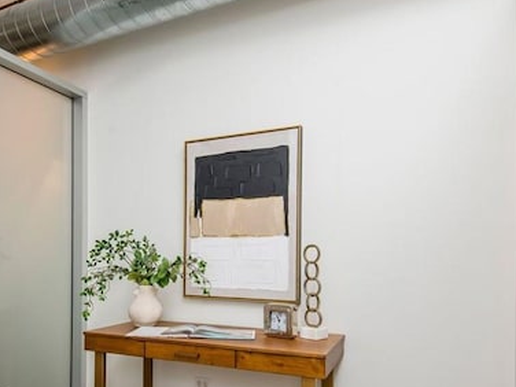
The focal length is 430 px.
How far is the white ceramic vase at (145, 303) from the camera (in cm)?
252.5
